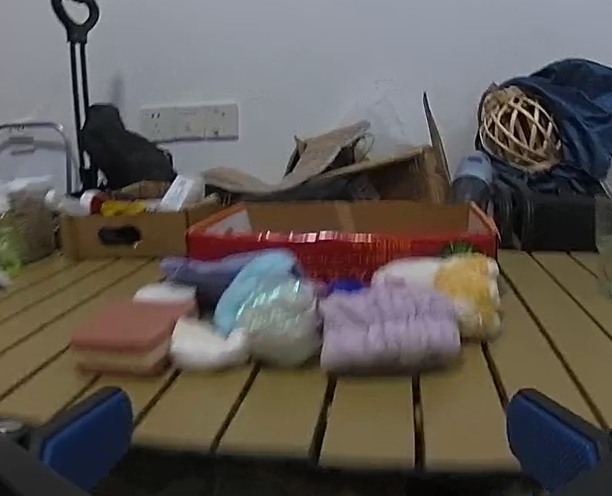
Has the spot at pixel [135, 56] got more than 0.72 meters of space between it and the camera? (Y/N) Y.
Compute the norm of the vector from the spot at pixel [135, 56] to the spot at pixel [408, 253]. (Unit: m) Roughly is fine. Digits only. 1.1
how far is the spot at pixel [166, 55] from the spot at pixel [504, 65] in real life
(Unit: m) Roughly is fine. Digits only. 0.8
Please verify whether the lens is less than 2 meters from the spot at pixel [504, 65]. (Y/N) Y.
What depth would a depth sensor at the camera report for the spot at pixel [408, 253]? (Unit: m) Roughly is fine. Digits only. 0.6
